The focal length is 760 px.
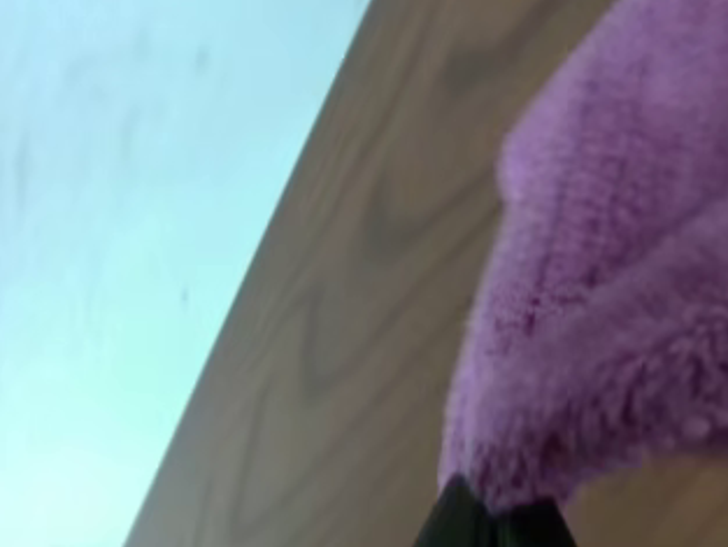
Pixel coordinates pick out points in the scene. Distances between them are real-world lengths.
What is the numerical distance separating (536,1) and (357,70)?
0.113m

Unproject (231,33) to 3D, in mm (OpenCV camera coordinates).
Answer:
(-54, -101, 325)

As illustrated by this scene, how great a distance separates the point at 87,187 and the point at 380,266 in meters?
0.168

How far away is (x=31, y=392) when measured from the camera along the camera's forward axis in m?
0.531

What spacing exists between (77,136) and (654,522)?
295 millimetres

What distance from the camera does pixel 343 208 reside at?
325mm

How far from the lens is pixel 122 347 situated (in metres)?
0.506

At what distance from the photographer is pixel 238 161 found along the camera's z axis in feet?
1.272

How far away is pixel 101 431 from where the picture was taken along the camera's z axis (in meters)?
0.592

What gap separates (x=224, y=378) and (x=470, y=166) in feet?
0.875

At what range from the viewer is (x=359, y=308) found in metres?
0.312

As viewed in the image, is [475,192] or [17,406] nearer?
[475,192]

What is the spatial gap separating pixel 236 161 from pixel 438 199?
6.20 inches

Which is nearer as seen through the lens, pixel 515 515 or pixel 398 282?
pixel 515 515

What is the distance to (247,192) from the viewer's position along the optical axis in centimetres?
40.6

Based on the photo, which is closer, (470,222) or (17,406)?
(470,222)

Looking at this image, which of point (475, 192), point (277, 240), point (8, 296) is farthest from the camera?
point (8, 296)

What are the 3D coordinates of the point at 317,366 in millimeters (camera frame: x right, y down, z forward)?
(-19, 42, 350)

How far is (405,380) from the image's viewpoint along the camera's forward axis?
0.280 meters

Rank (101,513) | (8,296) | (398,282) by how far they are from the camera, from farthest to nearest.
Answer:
1. (101,513)
2. (8,296)
3. (398,282)

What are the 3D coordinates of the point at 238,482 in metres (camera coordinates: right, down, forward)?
(-0.067, 0.117, 0.442)

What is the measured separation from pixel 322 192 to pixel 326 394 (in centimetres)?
9.0

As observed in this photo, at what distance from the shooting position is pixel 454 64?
25.1cm
